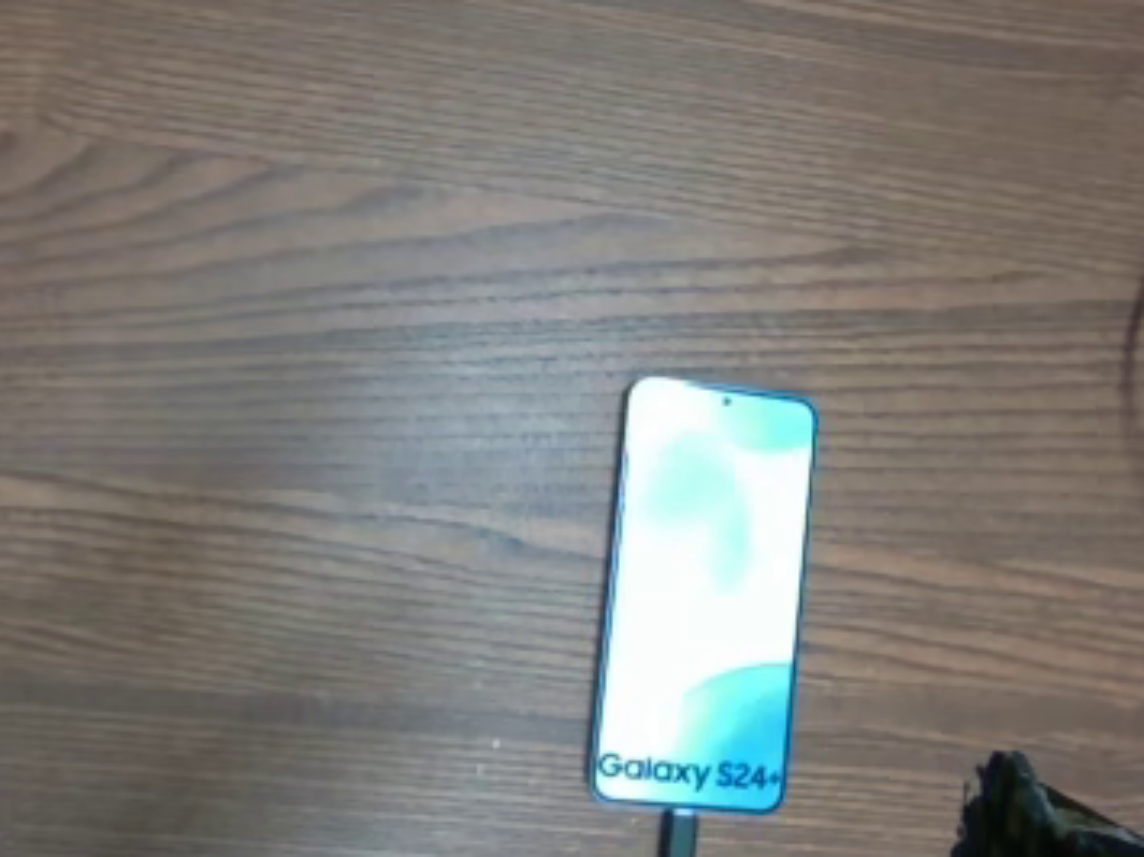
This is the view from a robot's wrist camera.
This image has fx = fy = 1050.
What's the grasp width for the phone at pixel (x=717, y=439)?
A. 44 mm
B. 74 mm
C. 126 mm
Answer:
B. 74 mm
